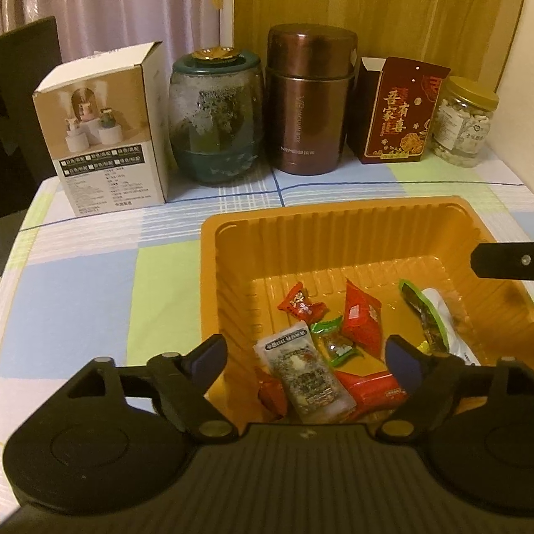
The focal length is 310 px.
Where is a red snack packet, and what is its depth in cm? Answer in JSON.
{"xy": [361, 320], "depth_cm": 24.0}
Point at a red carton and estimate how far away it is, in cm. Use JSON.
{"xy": [399, 111], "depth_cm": 37.9}
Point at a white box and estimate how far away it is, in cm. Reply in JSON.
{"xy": [102, 138], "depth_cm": 25.9}
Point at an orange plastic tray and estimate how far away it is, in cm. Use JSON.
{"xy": [340, 221], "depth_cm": 28.3}
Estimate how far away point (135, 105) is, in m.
0.248
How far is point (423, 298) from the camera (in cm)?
25.5
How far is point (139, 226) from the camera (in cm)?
32.7
